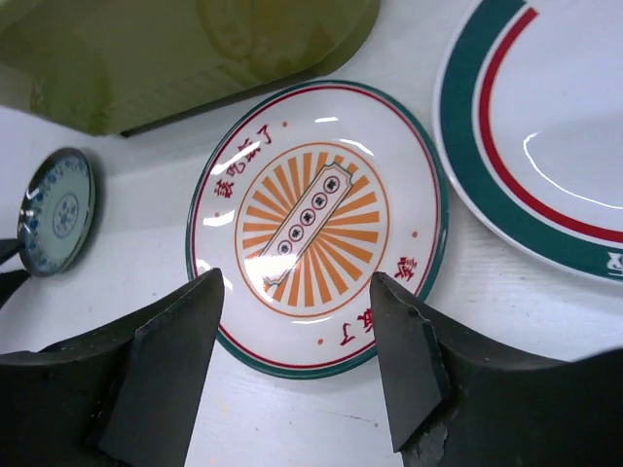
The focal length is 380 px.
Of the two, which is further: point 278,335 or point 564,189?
point 278,335

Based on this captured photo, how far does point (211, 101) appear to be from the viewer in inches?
13.69

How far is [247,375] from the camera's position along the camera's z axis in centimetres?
27.7

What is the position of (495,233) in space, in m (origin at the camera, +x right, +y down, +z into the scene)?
(0.102, -0.003, 0.209)

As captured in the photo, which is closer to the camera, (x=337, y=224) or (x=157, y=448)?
(x=157, y=448)

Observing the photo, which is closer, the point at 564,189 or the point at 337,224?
the point at 564,189

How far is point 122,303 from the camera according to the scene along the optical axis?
0.363 metres

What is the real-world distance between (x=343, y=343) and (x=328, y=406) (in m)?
0.046

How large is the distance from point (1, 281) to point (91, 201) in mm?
162

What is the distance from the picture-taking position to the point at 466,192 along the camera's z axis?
20.2 cm

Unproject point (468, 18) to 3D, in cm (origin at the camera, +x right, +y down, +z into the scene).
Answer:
(9.0, -12.7, 21.7)

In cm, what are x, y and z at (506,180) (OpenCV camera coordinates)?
(10.4, -3.1, 20.1)

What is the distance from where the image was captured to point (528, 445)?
0.050 meters

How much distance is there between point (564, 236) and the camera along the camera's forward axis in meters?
0.181

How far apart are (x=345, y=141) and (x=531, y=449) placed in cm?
23.2

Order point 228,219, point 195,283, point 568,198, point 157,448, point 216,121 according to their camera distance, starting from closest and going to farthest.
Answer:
1. point 157,448
2. point 195,283
3. point 568,198
4. point 228,219
5. point 216,121

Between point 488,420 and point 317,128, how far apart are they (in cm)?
24.0

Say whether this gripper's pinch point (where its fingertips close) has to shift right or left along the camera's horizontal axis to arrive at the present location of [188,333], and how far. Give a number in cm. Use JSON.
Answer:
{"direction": "left", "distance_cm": 3.0}

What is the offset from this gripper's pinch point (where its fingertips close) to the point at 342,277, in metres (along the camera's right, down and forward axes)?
(0.026, 0.008, 0.098)

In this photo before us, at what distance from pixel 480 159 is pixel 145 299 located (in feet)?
0.979

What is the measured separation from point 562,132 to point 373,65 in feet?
0.429

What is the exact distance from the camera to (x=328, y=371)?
22.2 cm

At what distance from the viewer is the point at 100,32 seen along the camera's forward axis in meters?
0.223

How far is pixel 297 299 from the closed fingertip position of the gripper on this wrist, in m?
0.114

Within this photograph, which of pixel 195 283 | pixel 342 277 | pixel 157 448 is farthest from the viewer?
pixel 342 277

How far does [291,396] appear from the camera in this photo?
0.841ft

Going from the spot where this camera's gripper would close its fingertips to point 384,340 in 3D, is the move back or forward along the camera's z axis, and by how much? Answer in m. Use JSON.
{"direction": "back", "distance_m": 0.022}
